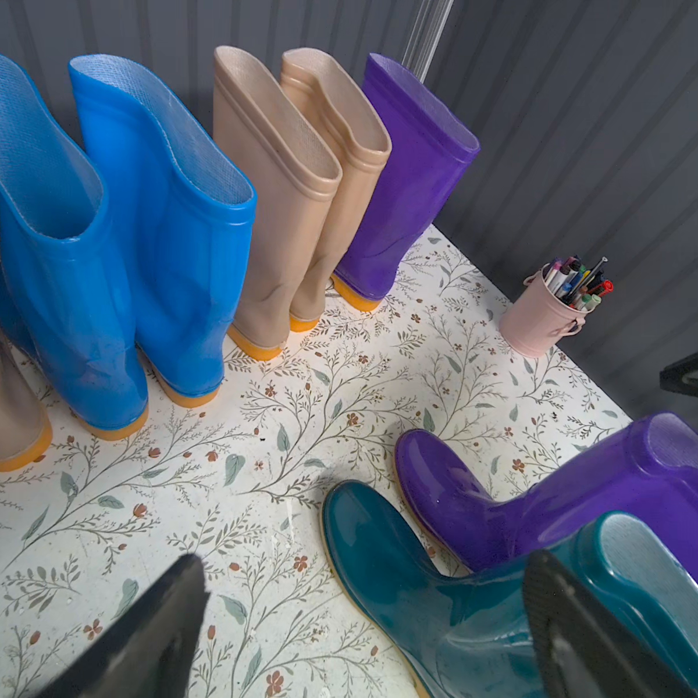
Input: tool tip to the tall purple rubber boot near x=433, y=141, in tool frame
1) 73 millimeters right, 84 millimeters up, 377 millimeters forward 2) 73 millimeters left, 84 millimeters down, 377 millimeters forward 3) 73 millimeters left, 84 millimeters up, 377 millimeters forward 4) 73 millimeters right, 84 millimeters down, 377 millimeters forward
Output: 1
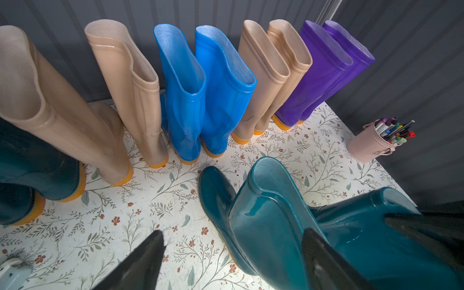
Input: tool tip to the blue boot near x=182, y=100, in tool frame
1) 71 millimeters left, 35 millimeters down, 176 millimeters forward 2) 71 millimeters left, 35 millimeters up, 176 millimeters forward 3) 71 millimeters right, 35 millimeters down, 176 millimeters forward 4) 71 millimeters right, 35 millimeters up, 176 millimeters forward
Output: 2
